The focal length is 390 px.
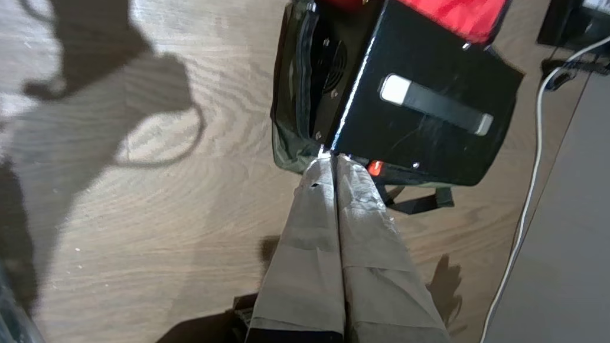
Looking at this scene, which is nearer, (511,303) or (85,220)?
(85,220)

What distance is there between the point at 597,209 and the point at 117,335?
3.115 feet

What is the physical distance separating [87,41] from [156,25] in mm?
73

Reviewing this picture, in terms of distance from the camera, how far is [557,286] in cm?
90.8

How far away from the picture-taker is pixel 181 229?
1.712ft

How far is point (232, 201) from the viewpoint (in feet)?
1.79

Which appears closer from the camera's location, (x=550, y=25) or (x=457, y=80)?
(x=457, y=80)

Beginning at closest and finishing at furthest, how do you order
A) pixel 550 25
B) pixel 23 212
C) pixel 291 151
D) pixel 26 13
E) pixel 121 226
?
pixel 26 13 → pixel 23 212 → pixel 121 226 → pixel 291 151 → pixel 550 25

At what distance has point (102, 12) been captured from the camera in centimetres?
40.0

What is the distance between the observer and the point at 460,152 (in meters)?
0.51

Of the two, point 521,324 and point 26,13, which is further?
point 521,324

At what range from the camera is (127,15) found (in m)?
0.41

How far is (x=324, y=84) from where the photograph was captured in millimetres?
436

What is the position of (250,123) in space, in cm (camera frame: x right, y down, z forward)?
(-7.6, -6.3, 52.0)

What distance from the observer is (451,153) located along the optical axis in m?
0.51

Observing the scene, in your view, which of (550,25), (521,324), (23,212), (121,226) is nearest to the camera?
(23,212)

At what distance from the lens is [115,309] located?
51.1 centimetres

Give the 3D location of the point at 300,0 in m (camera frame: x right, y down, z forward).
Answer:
(-0.008, -0.211, 0.486)

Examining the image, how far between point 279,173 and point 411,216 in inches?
12.20

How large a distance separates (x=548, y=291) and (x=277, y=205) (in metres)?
0.75

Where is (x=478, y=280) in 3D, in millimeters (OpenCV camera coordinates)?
(421, 267, 943)

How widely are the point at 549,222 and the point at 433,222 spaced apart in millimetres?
351

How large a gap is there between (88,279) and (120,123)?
209 mm
